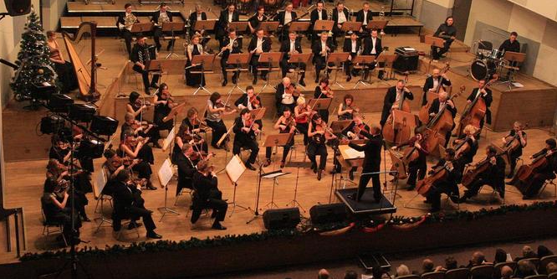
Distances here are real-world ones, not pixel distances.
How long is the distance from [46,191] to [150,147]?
112 inches

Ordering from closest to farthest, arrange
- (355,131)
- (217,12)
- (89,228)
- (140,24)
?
(89,228)
(355,131)
(140,24)
(217,12)

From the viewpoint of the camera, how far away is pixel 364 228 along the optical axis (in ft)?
38.8

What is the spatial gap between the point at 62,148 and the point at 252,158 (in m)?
3.57

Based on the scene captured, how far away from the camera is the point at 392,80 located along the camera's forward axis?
57.2 ft

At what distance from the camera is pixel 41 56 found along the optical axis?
13058mm

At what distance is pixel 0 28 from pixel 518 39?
38.8 ft

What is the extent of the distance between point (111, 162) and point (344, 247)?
4.04 meters

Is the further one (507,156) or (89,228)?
(507,156)

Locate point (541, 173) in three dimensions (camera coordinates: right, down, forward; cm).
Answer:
(476, 60, 1316)

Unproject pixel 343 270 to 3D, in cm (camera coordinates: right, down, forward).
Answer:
(106, 214, 1192)

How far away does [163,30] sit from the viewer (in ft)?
55.7

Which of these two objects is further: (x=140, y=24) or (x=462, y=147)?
(x=140, y=24)

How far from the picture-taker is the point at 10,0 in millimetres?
9801

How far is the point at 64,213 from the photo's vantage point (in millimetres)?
10668

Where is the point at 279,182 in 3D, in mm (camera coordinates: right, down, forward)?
(23, 787, 13422)

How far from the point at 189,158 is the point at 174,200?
928 millimetres

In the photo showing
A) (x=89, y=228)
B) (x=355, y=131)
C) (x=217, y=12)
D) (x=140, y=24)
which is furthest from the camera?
(x=217, y=12)

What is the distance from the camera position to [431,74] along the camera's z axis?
18.0 m

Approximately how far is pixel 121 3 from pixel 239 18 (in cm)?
318

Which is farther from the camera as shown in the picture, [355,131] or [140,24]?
[140,24]

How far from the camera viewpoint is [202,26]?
16.8m

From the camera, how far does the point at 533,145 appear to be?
15913mm
